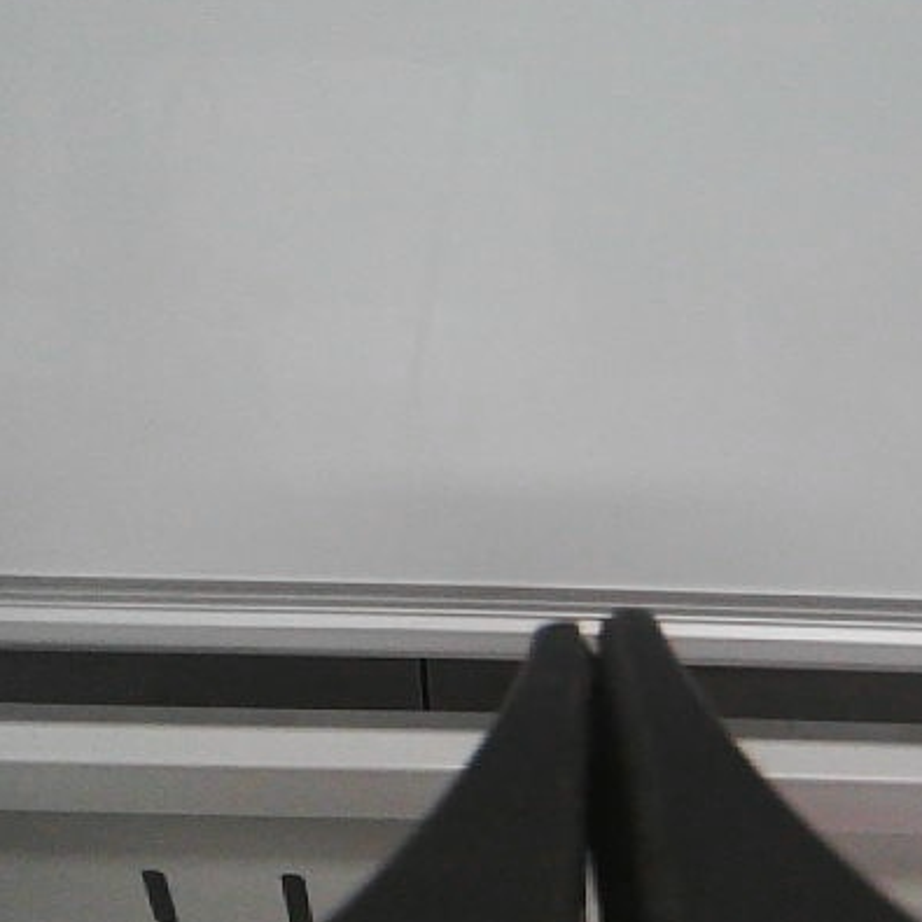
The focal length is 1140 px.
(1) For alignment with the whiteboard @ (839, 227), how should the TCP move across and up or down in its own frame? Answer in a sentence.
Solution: To center the whiteboard @ (839, 227) on the tool axis, the gripper moves 1.9 inches right and 0.9 inches up.
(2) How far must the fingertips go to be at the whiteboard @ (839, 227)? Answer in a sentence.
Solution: Distance from the claw tips to the whiteboard @ (839, 227) is estimated at 5.3 inches.
